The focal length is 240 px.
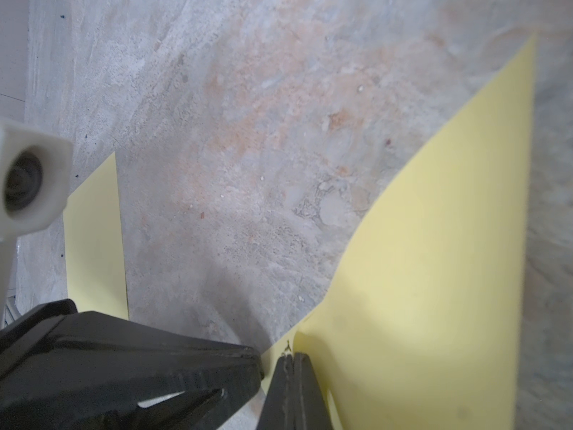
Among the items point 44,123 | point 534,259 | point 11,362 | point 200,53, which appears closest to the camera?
point 534,259

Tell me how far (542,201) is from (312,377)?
3.17 inches

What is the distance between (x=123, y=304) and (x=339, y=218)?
0.198m

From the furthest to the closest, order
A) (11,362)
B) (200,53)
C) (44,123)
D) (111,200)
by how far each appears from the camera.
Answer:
(44,123) → (111,200) → (200,53) → (11,362)

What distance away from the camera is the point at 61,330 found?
0.332 feet

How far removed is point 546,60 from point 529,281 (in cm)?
5.5

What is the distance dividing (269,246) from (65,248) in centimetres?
30.3

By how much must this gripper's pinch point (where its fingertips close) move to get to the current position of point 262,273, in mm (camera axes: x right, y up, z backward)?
(-14, 29, -23)

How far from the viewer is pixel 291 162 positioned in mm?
109

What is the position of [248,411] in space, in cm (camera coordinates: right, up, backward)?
(-1.9, -9.2, -11.6)

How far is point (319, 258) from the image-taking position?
99 millimetres

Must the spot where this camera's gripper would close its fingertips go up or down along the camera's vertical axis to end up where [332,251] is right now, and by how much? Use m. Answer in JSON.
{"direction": "up", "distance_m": 0.042}

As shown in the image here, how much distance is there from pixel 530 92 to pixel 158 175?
0.627 feet

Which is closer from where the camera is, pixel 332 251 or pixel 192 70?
pixel 332 251

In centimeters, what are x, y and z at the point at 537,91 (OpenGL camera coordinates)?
(6.7, 3.1, -6.5)

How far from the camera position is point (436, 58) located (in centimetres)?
7.9

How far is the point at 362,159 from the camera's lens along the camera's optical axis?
91 millimetres

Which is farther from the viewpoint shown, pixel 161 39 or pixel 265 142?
pixel 161 39

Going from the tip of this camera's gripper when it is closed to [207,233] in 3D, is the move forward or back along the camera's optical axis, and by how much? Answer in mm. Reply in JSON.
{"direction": "forward", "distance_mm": 49}

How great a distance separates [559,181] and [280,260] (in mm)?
92

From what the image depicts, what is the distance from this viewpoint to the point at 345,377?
89 millimetres

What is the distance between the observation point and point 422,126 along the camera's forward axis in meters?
0.080

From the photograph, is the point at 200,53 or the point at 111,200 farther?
the point at 111,200

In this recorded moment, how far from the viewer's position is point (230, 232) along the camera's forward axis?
13.0 cm

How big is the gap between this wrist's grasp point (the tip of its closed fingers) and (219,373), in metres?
0.031

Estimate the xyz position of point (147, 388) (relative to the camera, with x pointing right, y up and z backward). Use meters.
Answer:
(-0.051, -0.060, -0.087)

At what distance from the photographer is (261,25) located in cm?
12.4
